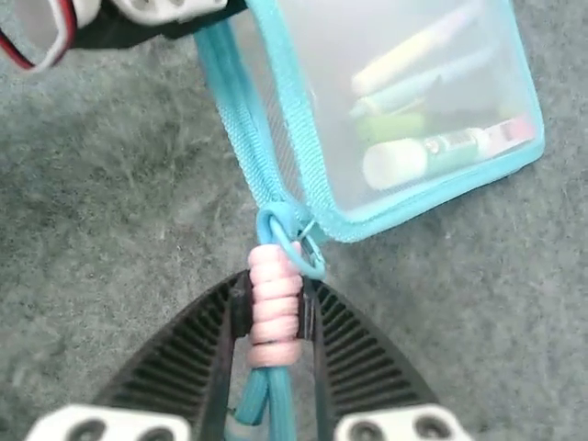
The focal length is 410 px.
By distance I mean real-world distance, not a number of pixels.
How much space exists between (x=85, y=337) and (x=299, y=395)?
11.2cm

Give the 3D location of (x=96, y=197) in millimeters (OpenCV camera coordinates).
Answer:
(-105, -12, 211)

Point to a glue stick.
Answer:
(432, 152)

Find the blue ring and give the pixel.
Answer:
(296, 243)

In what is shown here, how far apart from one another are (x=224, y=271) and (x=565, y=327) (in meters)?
0.218

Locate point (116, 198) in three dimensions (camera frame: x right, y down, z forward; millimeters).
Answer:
(-96, -11, 213)

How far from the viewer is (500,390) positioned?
24.9cm

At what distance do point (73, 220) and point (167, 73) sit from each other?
9.2cm

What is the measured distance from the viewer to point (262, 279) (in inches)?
5.13

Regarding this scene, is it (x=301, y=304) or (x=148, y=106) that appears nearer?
(x=301, y=304)

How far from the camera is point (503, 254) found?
261 mm

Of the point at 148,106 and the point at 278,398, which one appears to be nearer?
the point at 278,398

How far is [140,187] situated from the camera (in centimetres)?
21.6

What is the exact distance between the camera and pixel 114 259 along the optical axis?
0.688 ft

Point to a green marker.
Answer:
(394, 124)

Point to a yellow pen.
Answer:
(415, 44)

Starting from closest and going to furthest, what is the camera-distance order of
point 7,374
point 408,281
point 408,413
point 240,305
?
point 408,413
point 240,305
point 7,374
point 408,281

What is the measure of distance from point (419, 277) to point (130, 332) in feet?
0.531

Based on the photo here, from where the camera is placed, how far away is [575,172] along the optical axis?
0.924 ft

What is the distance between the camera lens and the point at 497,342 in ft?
0.829

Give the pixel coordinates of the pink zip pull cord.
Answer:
(274, 298)

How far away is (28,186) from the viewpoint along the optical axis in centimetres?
20.4
